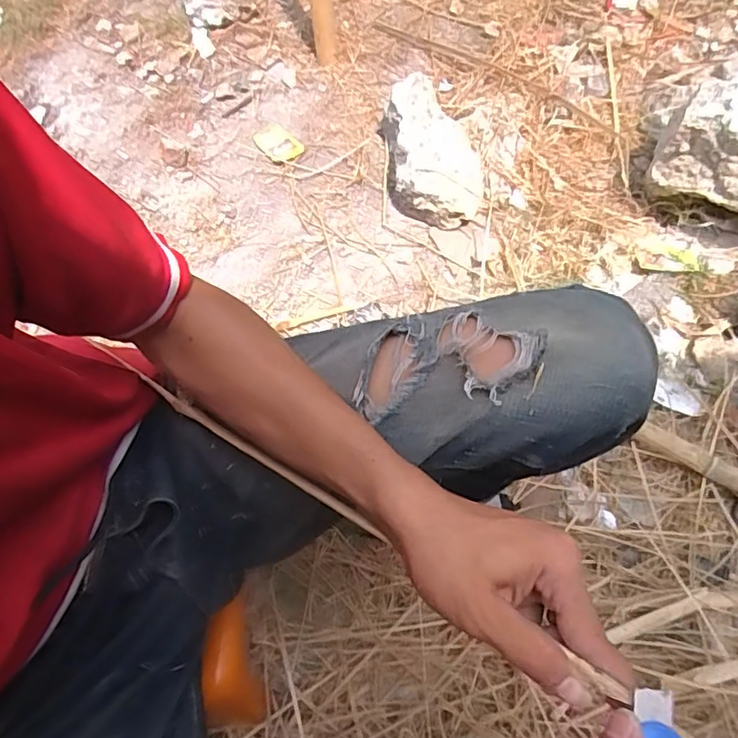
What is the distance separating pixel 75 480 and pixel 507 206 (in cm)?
91.3

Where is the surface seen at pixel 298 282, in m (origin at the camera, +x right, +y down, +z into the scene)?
(-0.127, -0.158, 1.031)

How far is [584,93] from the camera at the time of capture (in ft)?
3.829

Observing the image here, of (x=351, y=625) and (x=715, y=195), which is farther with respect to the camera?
(x=715, y=195)

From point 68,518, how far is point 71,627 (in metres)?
0.110

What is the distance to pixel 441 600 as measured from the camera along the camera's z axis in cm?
30.4

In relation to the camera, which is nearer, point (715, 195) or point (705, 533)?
point (705, 533)

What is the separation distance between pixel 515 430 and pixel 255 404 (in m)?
0.177

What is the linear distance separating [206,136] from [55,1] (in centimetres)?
56.7

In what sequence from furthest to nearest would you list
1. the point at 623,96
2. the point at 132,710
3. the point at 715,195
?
the point at 623,96
the point at 715,195
the point at 132,710

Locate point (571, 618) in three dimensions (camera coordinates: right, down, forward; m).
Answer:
(0.105, 0.129, 0.293)

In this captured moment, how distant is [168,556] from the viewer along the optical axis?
0.452 metres

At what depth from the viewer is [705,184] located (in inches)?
36.72

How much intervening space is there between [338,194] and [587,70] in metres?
0.593

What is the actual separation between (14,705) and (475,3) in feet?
4.924

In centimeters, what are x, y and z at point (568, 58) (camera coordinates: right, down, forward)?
(42.7, -66.5, 121.5)

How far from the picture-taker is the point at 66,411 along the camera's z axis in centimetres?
38.3

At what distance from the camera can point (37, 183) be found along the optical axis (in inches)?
11.46

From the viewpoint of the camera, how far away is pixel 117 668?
0.419m

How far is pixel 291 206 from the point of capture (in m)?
1.083

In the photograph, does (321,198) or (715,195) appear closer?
(715,195)

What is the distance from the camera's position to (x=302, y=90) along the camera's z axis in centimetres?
120.0

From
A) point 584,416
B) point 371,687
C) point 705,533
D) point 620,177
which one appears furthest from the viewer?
point 620,177
